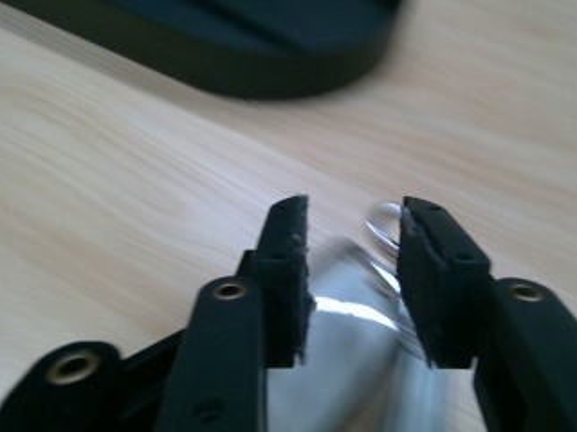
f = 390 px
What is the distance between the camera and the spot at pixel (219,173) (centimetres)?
16.8 centimetres
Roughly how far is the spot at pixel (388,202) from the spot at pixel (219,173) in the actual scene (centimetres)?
7.2 centimetres
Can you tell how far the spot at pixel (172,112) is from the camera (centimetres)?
18.6 centimetres
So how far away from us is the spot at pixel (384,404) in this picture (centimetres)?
11.6 centimetres
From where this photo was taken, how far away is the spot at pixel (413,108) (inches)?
7.7 inches
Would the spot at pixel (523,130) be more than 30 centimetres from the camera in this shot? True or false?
False
